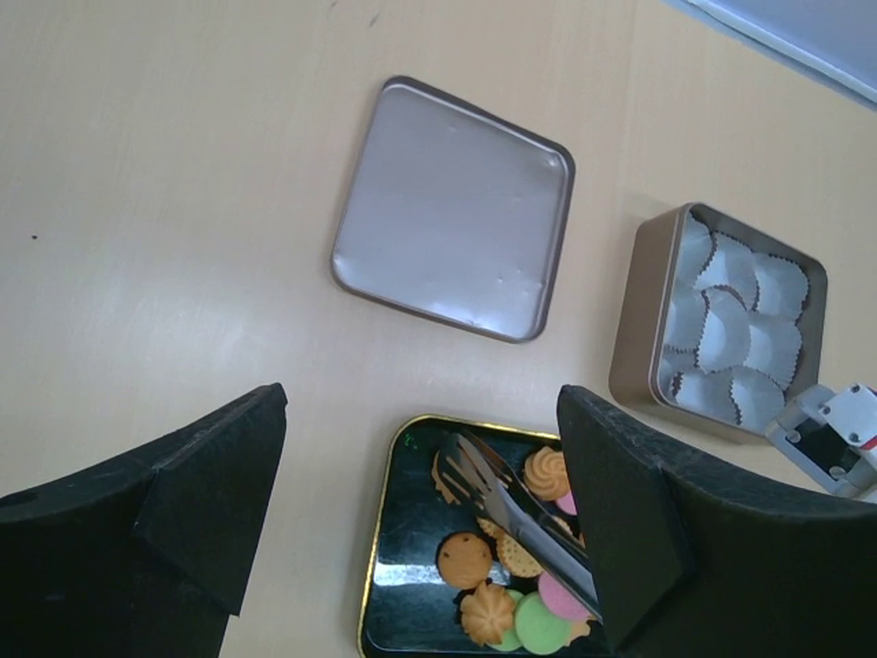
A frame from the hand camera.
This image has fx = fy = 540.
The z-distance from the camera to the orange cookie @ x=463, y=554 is 40.3 cm.
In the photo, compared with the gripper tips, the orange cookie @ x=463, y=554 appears lower.
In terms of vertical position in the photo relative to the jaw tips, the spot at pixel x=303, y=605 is further down.
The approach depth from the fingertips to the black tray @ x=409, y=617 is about 0.5 cm.
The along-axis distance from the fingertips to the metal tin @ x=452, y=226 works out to 26.9 cm.
